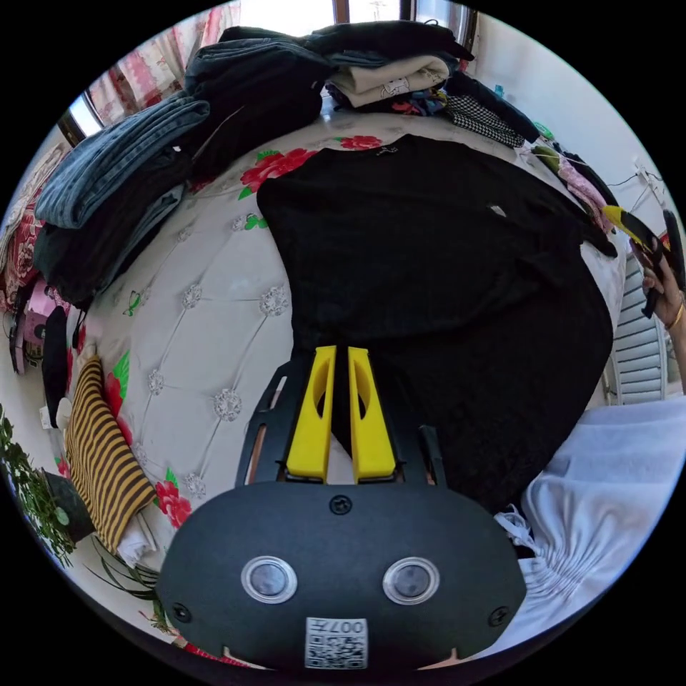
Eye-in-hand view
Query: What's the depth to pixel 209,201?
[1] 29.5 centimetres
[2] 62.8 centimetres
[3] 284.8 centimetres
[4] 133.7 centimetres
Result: 1
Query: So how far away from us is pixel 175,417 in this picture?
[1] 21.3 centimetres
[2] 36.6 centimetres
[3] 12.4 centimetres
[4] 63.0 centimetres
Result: 1
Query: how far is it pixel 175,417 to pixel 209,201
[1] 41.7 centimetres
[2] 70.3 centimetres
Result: 1
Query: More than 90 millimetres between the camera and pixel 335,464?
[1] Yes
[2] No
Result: 1
